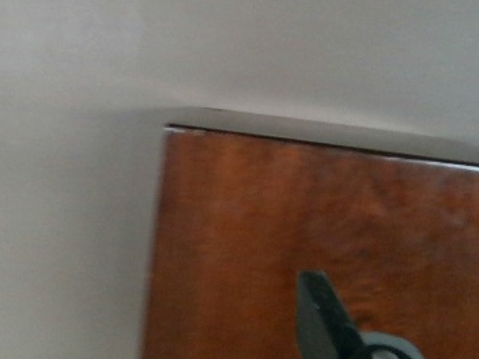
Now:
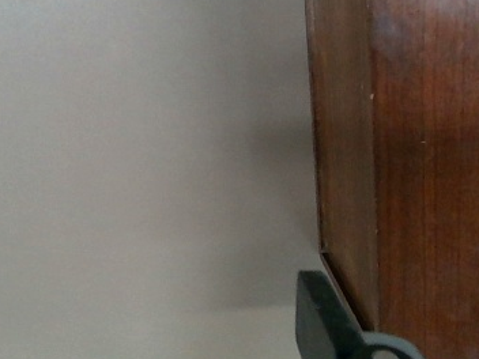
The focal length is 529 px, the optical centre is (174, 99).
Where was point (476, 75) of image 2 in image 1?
[254, 282]
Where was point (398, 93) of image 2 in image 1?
[174, 279]
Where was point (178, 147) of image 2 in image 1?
[50, 254]
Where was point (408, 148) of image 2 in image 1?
[176, 337]
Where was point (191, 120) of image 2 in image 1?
[66, 231]
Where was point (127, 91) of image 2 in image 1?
[14, 188]
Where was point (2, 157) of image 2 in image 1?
out of view
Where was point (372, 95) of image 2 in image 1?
[149, 274]
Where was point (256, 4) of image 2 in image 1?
[148, 137]
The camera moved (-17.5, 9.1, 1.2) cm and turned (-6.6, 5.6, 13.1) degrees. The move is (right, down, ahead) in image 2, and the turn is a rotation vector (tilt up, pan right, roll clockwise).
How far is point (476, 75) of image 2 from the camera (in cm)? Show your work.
Same point in image 1: (254, 282)
Lens distortion: small
Without the rotation = (254, 282) rotated by (6.6, -5.6, -13.1) degrees = (231, 199)
Shift in x = 231 - 476 = -245 px
Pixels from centre = 231 - 174 = 57 px
Depth = (focal length * move right - pixels from centre * move ahead) / shift = (529 * (-17.5) - 57 * 1.2) / (-245) = (-9257.5 - 68.4) / (-245) = -9325.9 / (-245) = 38.1 cm
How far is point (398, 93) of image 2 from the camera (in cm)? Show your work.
Same point in image 1: (174, 279)
Lens distortion: small
Without the rotation = (174, 279) rotated by (6.6, -5.6, -13.1) degrees = (156, 215)
Shift in x = 156 - 398 = -242 px
Pixels from centre = 156 - 174 = -18 px
Depth = (focal length * move right - pixels from centre * move ahead) / shift = (529 * (-17.5) - (-18) * 1.2) / (-242) = (-9257.5 - (-21.6)) / (-242) = -9235.9 / (-242) = 38.2 cm
